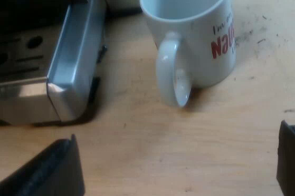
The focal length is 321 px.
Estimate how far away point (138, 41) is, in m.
0.405
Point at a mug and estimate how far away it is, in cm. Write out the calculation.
Pixel: (195, 26)
Edges: (153, 40), (233, 22)
Size in the image = √((233 − 153)² + (40 − 22)²) = 82 px
Real size ≈ 7.5 cm
Distance from the camera = focal length × real size ÷ size in the image = 321 × 7.5 ÷ 82 = 29.4 cm
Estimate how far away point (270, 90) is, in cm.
32.0
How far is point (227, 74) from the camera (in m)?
0.339
